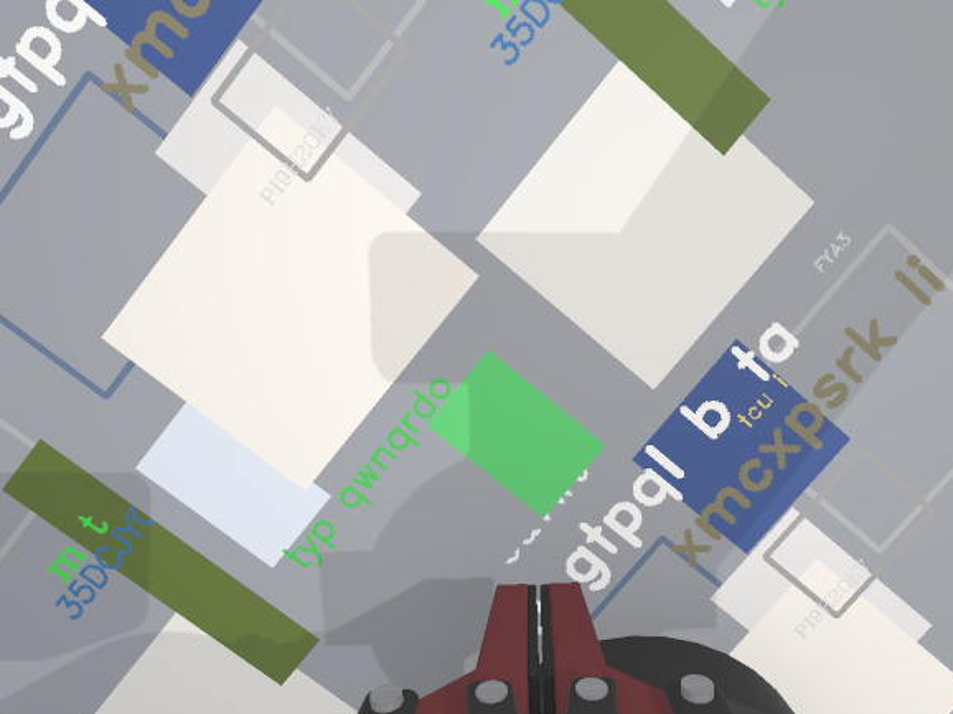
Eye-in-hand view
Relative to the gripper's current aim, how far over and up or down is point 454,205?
Translate 0.020 m to the left and 0.087 m up.

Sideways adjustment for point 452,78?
From here, 0.020 m to the left.

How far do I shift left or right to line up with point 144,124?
Maybe 0.089 m to the left.

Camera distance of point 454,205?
That's 0.147 m.

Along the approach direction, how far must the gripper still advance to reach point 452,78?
0.030 m forward.

